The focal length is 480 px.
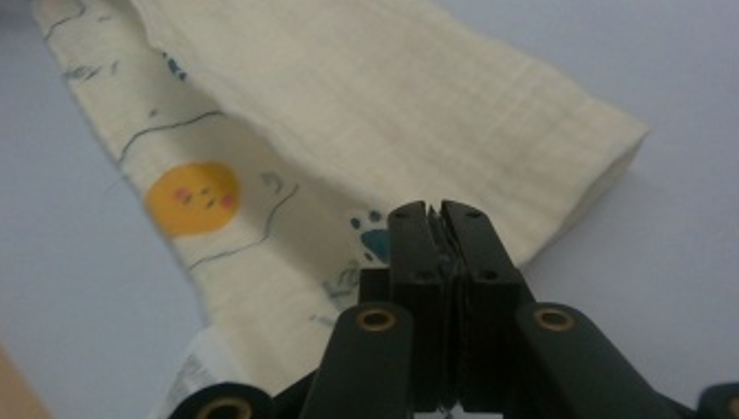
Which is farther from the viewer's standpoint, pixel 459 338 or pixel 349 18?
pixel 349 18

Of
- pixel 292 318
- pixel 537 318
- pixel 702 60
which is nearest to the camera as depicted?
pixel 537 318

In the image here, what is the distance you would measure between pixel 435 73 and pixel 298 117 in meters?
0.060

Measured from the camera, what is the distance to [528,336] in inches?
2.58

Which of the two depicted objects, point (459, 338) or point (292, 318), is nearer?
point (459, 338)

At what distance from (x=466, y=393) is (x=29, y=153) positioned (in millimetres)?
221

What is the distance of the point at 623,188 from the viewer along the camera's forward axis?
0.165 metres

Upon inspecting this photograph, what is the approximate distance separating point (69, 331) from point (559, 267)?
163mm

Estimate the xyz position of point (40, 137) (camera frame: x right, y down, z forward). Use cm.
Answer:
(-14.6, -3.2, 22.0)

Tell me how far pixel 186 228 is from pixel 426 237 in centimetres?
11.7

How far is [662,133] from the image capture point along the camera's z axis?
0.580ft

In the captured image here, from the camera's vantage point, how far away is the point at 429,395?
7.9cm

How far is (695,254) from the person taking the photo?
14.8 cm

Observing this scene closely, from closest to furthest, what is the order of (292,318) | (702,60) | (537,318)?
1. (537,318)
2. (292,318)
3. (702,60)

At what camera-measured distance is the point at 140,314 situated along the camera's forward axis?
163 mm

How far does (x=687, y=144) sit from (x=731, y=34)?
7.5cm

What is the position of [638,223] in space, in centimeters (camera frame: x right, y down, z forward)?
(9.1, 0.5, 15.7)

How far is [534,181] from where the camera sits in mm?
163

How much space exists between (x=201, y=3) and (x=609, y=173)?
0.214 m

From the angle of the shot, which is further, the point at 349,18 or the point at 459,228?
the point at 349,18

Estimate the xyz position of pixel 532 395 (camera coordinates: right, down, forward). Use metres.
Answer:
(0.021, 0.024, 0.061)

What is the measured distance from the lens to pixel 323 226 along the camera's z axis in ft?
0.538

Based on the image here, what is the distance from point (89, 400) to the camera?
0.150 metres
